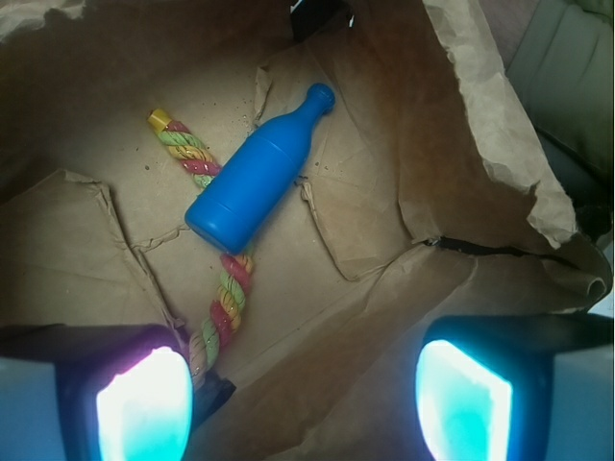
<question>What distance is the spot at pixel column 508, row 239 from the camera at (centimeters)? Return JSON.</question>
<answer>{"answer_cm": 12.2}</answer>
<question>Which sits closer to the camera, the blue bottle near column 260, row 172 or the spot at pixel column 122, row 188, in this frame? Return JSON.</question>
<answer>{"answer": "blue bottle near column 260, row 172"}</answer>
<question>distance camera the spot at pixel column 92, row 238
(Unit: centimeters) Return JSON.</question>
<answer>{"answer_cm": 16.2}</answer>
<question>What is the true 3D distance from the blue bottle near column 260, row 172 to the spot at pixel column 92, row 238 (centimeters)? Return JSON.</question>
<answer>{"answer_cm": 9.8}</answer>
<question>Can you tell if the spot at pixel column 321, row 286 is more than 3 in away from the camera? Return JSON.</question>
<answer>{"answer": true}</answer>
